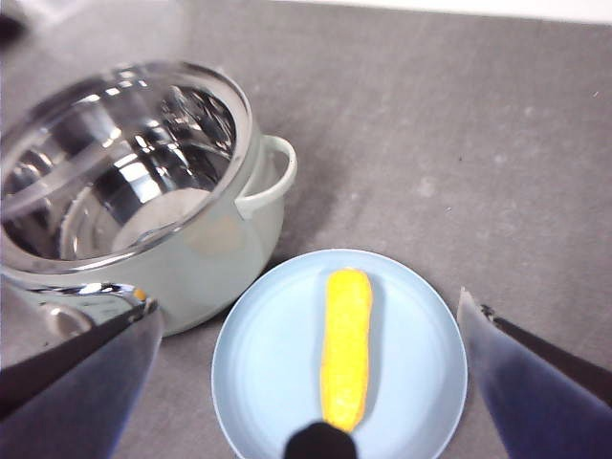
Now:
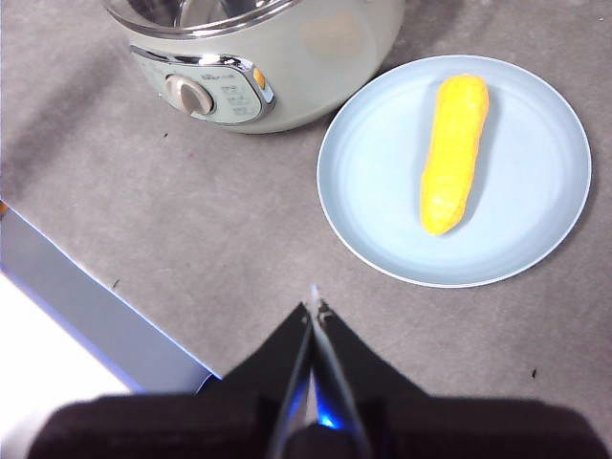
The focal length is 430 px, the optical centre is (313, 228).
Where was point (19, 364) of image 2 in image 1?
out of view
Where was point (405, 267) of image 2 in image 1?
out of view
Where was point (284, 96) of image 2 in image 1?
[170, 307]
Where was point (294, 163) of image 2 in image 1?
[188, 365]
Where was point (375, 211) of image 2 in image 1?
[277, 414]
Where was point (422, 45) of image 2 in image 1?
[305, 236]
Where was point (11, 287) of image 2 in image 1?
out of view
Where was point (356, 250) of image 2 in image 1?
out of view
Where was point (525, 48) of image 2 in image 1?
[393, 236]
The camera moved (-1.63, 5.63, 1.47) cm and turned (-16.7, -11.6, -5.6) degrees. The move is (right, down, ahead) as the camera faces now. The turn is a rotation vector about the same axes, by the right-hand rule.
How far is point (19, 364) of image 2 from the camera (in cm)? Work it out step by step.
In image 1: out of view, so can't triangulate
Depth by eye ~ 39.0 cm
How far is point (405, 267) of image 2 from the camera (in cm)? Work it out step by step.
In image 1: out of view, so can't triangulate
Depth by eye ~ 32.7 cm
